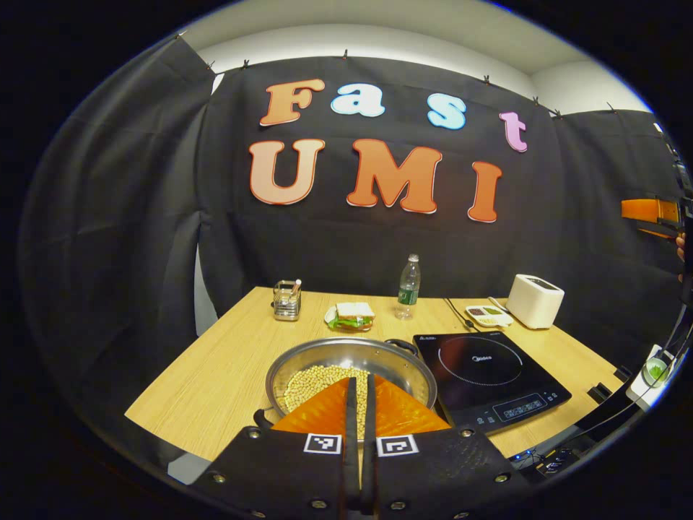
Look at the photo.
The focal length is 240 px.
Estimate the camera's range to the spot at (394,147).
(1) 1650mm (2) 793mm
2
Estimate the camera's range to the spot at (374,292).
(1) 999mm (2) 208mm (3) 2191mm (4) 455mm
1
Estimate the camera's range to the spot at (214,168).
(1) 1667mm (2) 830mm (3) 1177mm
2
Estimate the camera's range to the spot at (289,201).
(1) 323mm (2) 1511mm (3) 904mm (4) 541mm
3
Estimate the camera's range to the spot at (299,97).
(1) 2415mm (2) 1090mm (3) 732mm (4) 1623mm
3
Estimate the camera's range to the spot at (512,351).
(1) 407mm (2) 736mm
1
